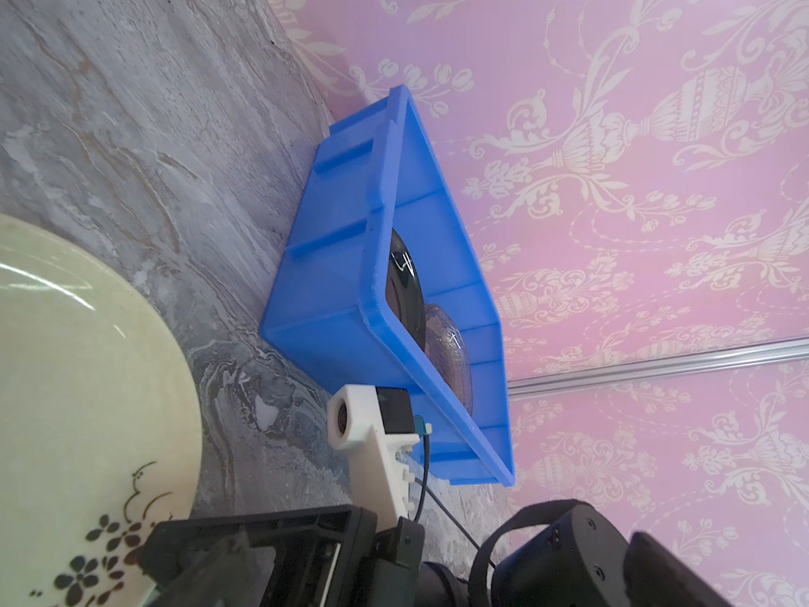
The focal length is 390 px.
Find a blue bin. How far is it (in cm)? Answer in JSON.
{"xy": [332, 326], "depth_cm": 23.5}
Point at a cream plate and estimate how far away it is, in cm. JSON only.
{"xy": [47, 434], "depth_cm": 14.5}
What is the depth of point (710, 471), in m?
0.81
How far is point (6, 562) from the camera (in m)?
0.13
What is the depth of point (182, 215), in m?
0.22
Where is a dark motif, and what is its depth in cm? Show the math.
Position in the image: (93, 573)
Edge pixels: (76, 555), (118, 591)
Size in the image = √((118 - 76)² + (591 - 555)²) = 55 px
Actual size ≈ 2.0 cm
Depth = focal length × actual size / size in the image = 390 × 2.0 / 55 = 14.2 cm
